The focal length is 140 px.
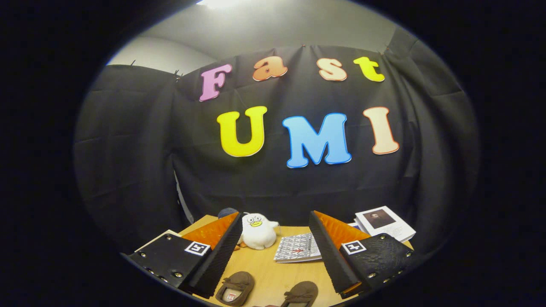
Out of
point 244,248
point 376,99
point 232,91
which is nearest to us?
point 244,248

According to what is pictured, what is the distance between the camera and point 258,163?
0.787 meters

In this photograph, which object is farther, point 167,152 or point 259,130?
point 167,152

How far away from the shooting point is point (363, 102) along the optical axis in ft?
2.063

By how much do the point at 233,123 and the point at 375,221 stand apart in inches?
36.57

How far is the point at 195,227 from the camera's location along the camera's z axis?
64.1 cm

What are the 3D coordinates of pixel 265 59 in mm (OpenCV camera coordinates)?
(-80, -819, 759)

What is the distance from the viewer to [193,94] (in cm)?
88.6

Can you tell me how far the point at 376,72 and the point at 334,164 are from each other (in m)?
0.812

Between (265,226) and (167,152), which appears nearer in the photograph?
(265,226)

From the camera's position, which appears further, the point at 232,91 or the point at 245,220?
the point at 232,91

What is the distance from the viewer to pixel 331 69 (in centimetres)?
66.6

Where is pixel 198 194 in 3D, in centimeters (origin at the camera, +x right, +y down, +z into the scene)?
(-59.1, 30.8, 91.2)

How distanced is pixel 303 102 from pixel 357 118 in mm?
315

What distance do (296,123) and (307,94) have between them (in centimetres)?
21.9

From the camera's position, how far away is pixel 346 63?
0.634 metres

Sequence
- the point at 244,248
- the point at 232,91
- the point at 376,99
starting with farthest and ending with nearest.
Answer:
the point at 232,91, the point at 376,99, the point at 244,248

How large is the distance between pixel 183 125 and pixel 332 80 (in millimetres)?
1133

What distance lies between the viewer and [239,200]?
0.826 metres

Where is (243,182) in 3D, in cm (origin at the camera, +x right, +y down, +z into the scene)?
(-20.0, 16.0, 81.4)

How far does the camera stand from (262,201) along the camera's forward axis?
78.9 centimetres

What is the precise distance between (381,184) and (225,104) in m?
1.121

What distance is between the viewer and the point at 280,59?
0.737m
